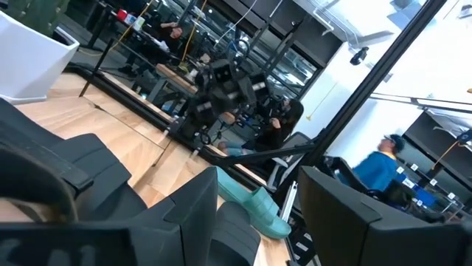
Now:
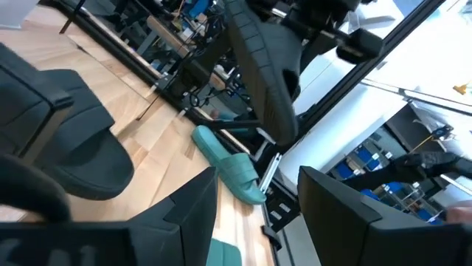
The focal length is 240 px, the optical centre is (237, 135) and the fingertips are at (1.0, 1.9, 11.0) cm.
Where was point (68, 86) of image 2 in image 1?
[89, 150]
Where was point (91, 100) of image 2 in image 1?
[108, 160]
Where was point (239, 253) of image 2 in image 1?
out of view
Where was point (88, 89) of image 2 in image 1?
[106, 148]
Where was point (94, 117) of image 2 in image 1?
[112, 175]
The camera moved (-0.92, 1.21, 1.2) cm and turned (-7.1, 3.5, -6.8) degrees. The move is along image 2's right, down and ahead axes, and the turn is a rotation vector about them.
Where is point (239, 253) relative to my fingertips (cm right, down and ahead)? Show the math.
Same point in image 1: out of view, so can't triangulate
Depth by eye ≈ 30.3 cm
Right of the camera ≈ 0.2 cm
Down from the camera ≈ 15.1 cm
Offset = (right, down, depth) − fingertips = (0.2, 15.1, 30.3) − (1.0, 1.9, 11.0) = (-0.8, 13.2, 19.3) cm
If I closed now, would that point be between the fingertips? no
